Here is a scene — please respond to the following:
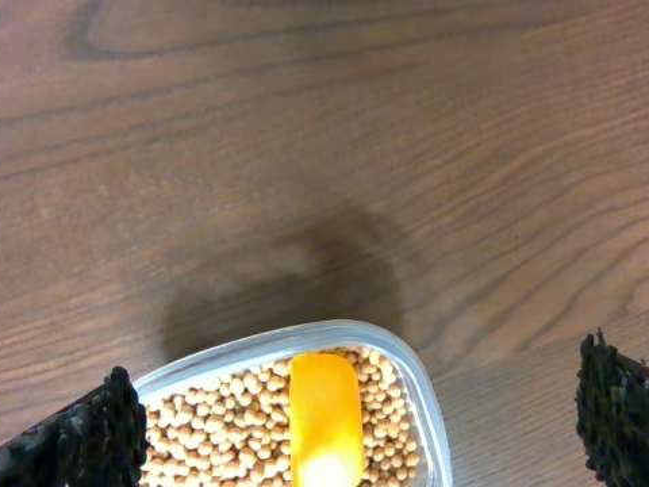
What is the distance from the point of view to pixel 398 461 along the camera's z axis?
0.727ft

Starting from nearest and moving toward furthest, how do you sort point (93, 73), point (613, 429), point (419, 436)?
point (613, 429) < point (419, 436) < point (93, 73)

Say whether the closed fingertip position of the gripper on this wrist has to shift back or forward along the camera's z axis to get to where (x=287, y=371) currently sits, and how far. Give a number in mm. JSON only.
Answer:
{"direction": "forward", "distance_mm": 117}

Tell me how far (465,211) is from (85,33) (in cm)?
25.0

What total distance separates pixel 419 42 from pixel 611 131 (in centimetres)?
13.8

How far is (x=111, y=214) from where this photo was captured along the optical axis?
0.264 meters

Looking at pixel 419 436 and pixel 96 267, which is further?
pixel 96 267

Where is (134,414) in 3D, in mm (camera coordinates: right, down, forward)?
(-40, 36, 95)

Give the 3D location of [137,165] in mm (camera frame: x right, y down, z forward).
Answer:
(-110, -46, 263)

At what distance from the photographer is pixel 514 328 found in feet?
0.910

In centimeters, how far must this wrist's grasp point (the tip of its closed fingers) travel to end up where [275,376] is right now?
12.5

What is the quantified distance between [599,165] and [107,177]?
0.306 meters

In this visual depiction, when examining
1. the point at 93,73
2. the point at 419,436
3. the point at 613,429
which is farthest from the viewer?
the point at 93,73

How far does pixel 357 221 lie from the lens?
27.0cm

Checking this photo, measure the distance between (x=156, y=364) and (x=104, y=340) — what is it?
3.3 cm

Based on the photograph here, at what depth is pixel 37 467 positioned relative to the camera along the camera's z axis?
67mm

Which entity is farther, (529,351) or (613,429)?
(529,351)

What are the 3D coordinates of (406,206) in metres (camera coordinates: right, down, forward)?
(0.051, -0.023, 0.270)

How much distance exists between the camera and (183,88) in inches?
10.30

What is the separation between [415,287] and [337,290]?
49 mm

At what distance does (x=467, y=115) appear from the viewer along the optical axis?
26.9 cm

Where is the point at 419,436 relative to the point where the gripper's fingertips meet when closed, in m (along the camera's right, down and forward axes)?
(0.043, 0.061, 0.120)

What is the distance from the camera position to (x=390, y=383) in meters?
0.216

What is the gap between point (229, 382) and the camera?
0.212 meters

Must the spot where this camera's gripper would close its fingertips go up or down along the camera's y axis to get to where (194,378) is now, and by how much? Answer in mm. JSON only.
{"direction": "down", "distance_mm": 27}

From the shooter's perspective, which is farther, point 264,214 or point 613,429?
point 264,214

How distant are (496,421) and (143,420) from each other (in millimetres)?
247
